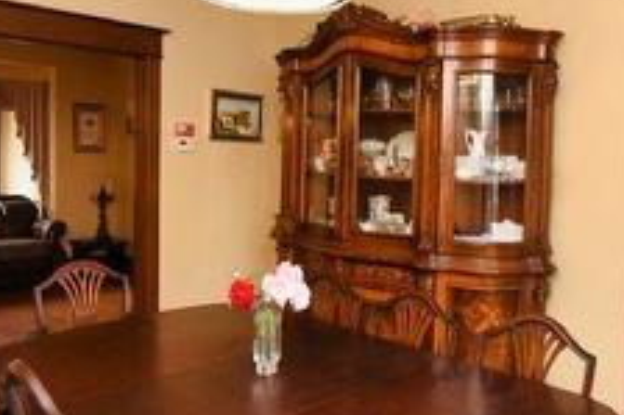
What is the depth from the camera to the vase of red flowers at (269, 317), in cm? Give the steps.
Edges: (237, 274), (274, 375)
Physical size across the view ≈ 31.4 cm
Size in pixels = √((274 − 237)² + (375 − 274)²) = 108 px
Focal length ≈ 640 px
Distance = focal length × physical size ÷ size in pixels = 640 × 31.4 ÷ 108 = 186.1 cm
